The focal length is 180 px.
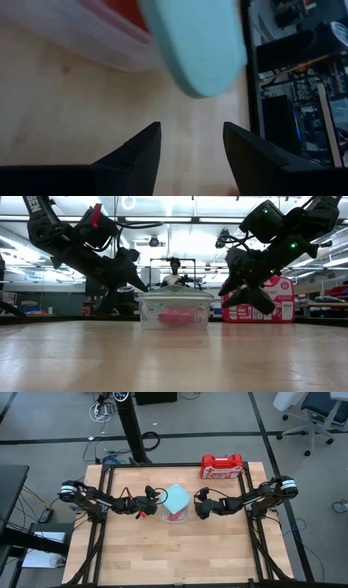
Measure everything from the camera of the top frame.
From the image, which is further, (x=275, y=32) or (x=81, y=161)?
(x=275, y=32)

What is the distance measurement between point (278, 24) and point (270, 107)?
3.747m

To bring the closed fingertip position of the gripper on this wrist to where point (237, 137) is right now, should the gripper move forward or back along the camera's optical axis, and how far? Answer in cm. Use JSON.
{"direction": "back", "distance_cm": 2.4}

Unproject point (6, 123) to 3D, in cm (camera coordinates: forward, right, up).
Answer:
(9.4, -9.1, -1.3)

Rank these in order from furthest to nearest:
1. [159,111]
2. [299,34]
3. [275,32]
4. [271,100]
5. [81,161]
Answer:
1. [275,32]
2. [271,100]
3. [299,34]
4. [159,111]
5. [81,161]

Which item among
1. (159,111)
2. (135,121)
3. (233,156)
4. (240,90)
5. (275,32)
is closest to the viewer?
(233,156)

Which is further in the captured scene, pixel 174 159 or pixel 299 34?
pixel 299 34

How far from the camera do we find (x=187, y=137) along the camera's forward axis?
0.203 meters

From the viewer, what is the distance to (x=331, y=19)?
354.4 cm

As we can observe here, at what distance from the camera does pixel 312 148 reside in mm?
2126

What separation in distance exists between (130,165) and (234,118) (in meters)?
0.270

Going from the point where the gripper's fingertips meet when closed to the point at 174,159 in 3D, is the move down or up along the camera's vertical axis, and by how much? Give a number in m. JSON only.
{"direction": "down", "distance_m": 0.044}

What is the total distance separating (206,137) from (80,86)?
162 millimetres

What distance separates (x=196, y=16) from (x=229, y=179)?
0.231 m

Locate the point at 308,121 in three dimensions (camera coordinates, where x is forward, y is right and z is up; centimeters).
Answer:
(230.0, 174.2, -29.8)

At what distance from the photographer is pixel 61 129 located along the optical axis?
0.368ft

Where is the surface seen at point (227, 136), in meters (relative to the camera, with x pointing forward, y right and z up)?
(0.098, 0.029, -0.021)

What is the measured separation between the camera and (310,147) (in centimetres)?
214.3

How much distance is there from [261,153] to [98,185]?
2.26 inches

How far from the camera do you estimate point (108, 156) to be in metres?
0.063

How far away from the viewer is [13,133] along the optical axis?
0.096 metres

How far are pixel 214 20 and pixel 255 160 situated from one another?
0.099 meters

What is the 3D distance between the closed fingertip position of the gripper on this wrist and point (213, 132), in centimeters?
14.4

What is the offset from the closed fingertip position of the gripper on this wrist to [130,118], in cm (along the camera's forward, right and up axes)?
(4.2, -5.0, 0.1)

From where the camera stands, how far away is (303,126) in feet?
7.523

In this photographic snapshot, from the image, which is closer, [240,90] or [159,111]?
[159,111]

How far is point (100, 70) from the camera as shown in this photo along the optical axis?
0.139 m
